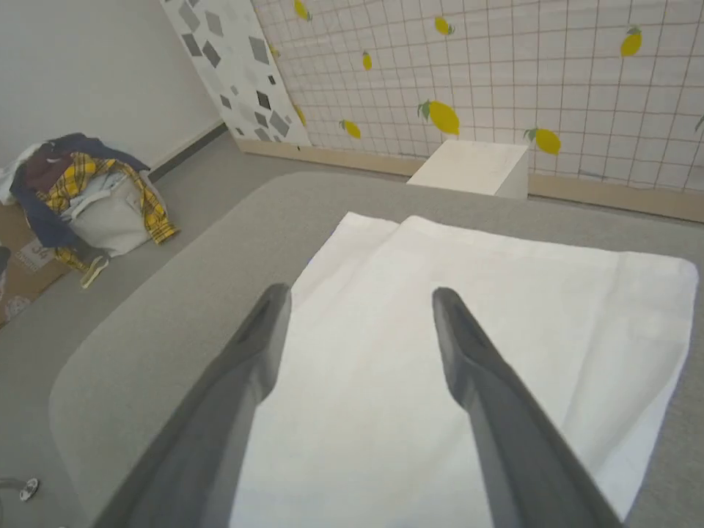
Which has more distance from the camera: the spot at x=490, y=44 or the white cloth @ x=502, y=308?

spot at x=490, y=44

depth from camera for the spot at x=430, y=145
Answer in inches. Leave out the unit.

39.7

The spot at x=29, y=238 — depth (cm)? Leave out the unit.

138.3

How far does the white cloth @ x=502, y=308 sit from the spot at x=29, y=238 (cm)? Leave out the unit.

177.5

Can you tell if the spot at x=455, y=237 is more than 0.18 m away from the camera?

yes

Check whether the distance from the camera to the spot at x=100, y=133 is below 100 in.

yes

